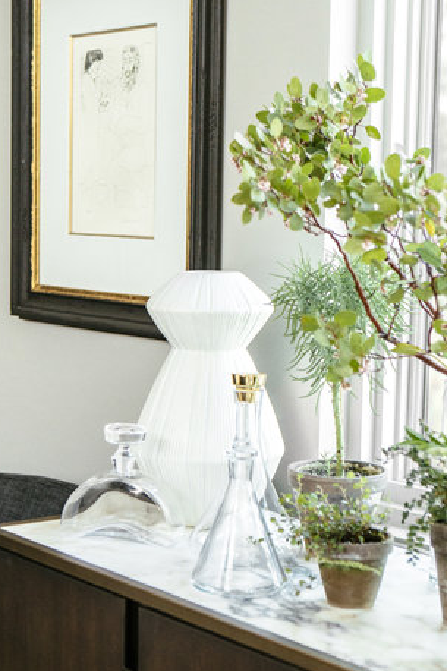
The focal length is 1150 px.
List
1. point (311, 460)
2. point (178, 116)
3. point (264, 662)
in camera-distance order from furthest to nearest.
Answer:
point (178, 116), point (311, 460), point (264, 662)

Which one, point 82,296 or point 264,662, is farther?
point 82,296

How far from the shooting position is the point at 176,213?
2261mm

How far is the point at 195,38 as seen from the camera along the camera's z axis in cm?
218

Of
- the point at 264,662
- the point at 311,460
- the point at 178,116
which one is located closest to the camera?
the point at 264,662

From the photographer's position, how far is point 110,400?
96.7 inches

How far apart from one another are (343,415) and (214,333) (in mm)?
317

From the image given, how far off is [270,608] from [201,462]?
39 centimetres

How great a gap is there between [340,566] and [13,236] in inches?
57.5

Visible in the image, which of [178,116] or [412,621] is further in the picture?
[178,116]

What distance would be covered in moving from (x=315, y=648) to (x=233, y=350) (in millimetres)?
671

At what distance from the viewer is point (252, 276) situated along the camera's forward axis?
2098 mm

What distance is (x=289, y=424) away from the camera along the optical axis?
2044 millimetres

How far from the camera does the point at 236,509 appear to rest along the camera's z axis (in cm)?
156

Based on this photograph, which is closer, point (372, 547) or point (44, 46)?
point (372, 547)

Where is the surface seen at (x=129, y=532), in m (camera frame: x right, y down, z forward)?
(-0.15, 0.31, 1.80)

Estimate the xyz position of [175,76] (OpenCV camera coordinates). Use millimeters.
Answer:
(-95, -506, 2249)

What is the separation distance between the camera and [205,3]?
2.15 meters

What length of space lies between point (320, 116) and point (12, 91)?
4.04 feet

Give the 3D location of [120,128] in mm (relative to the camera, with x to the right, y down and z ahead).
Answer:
(-213, -429, 2376)

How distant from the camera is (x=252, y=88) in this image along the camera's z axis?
209cm

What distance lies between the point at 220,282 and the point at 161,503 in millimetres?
374

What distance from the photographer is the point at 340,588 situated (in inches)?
57.5
